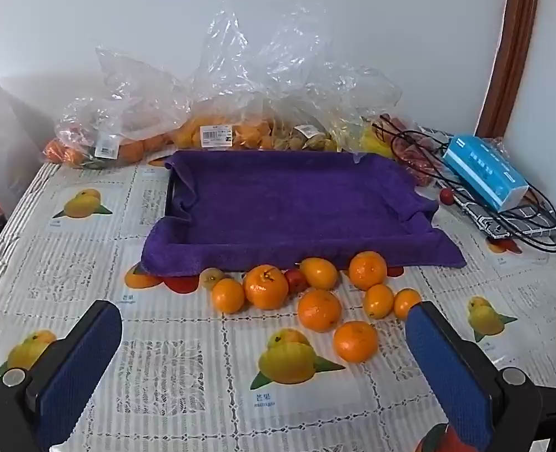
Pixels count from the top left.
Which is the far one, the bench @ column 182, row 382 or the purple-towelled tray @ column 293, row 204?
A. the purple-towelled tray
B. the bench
A
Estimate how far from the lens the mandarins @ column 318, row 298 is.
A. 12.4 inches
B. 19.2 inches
A
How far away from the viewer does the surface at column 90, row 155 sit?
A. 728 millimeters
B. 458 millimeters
B
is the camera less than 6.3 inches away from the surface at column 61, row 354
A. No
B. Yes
B
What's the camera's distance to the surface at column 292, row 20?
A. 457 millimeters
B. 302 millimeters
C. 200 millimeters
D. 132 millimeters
A
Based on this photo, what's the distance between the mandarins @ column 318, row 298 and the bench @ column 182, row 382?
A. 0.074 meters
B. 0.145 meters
B
